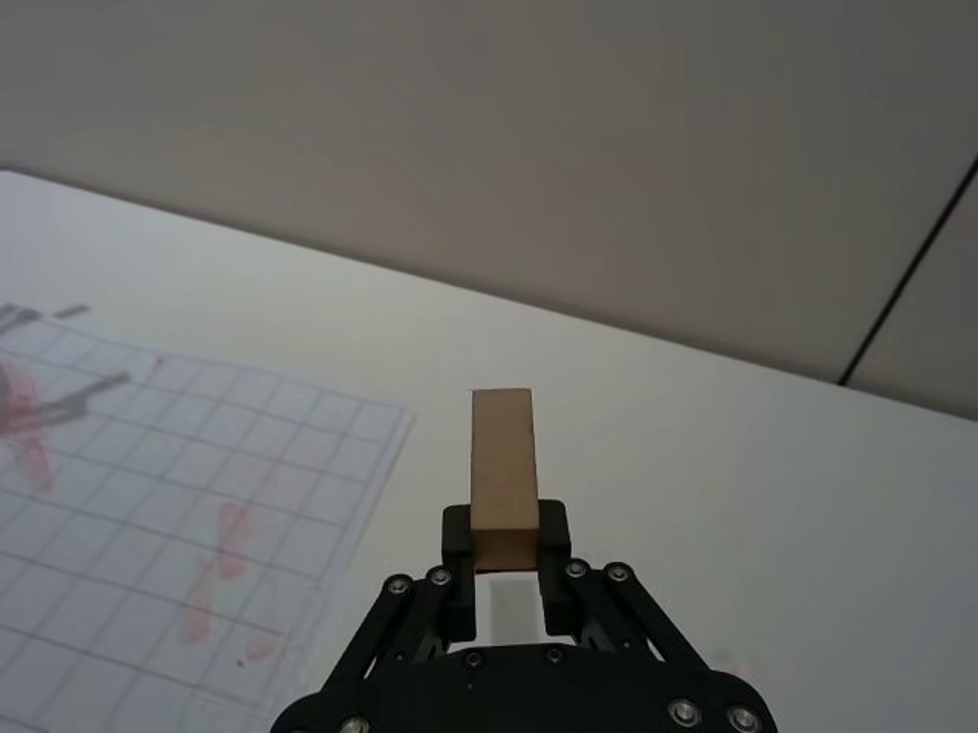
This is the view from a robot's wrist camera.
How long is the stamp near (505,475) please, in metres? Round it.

Maybe 0.05 metres.

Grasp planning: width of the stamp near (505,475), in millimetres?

My estimate is 18 millimetres.

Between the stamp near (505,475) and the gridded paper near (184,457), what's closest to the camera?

That would be the stamp.

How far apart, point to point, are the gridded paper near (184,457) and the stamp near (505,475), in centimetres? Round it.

That's roughly 23 centimetres.

